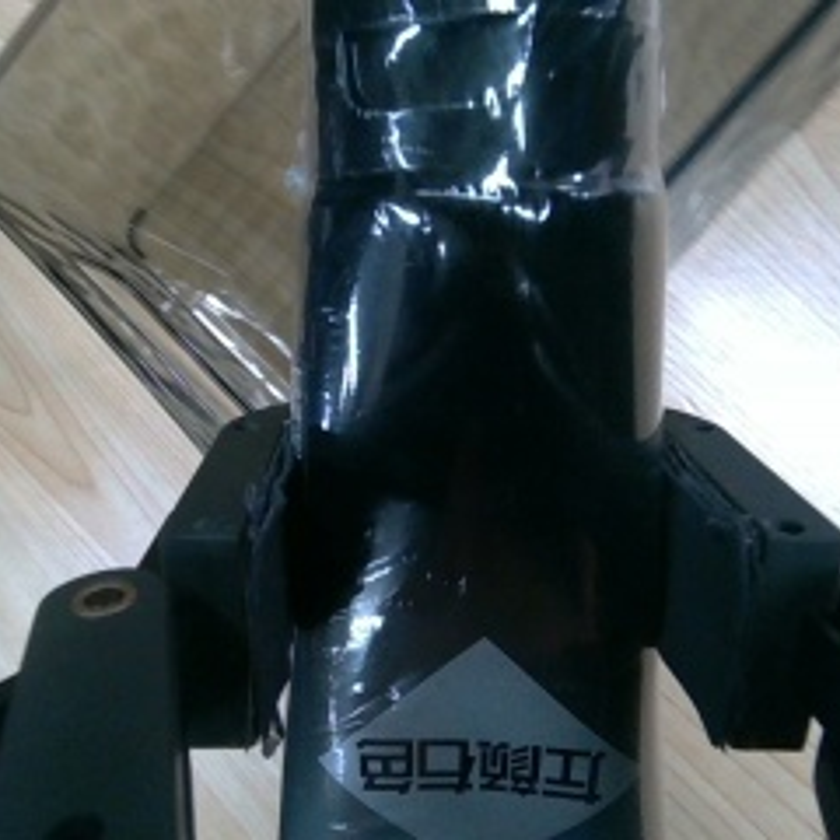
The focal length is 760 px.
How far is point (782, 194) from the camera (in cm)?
20.9
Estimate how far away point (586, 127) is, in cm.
7.5
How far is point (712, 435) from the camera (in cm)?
9.2
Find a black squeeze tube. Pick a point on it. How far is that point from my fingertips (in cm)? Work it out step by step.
Where the fingertips would meet: pixel (461, 463), depth ≈ 11.2 cm
Black squeeze tube: pixel (477, 393), depth ≈ 7.7 cm
Forward = object depth − fingertip depth = 7.7 − 11.2 = -3.5 cm
Right of the fingertips ≈ -0.1 cm
Down from the fingertips ≈ -0.9 cm
Straight-line distance = √(forward² + right² + down²) = √((-3.5)² + (-0.1)² + (-0.9)²) = 3.6 cm
